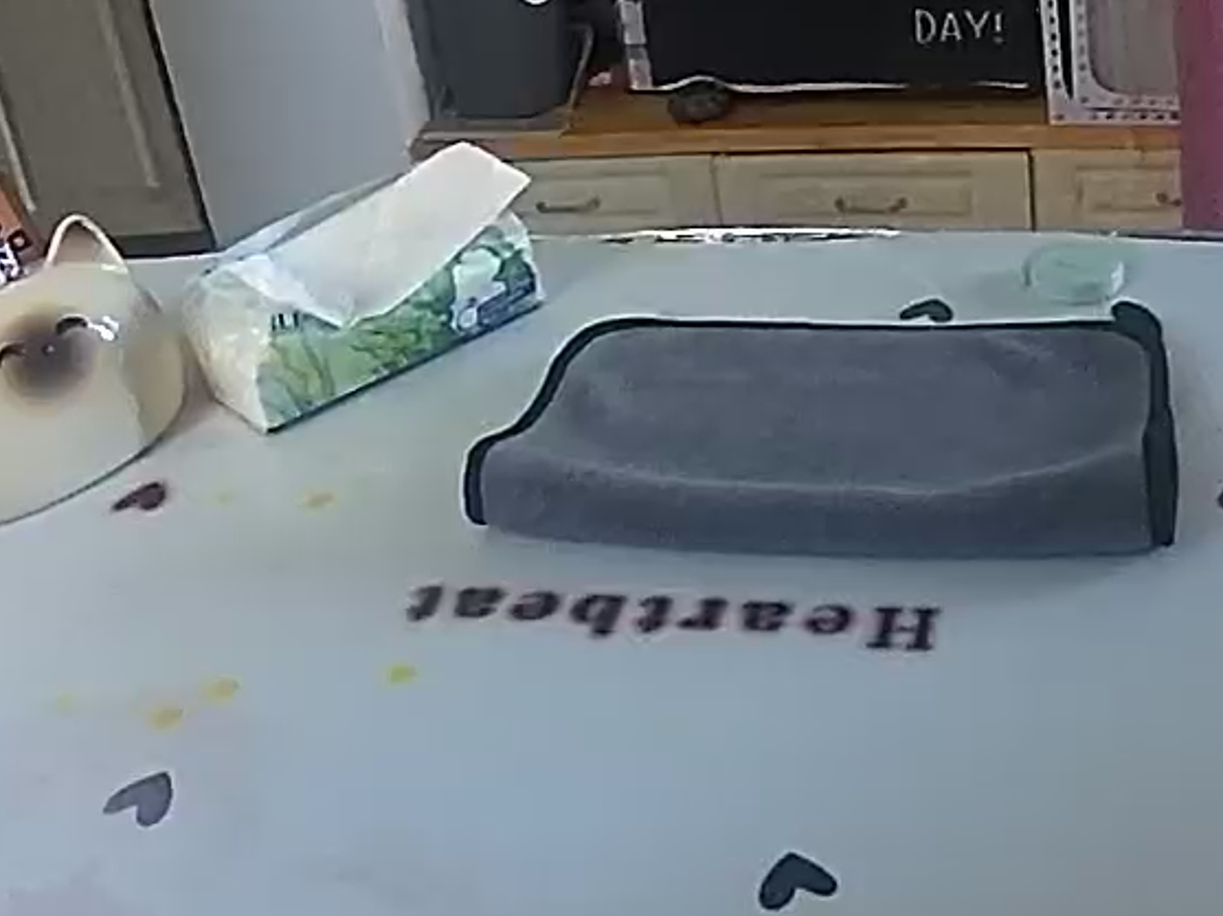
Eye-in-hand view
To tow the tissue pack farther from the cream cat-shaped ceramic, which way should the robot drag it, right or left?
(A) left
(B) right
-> B
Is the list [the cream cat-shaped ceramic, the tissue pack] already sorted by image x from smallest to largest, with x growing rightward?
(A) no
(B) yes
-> B
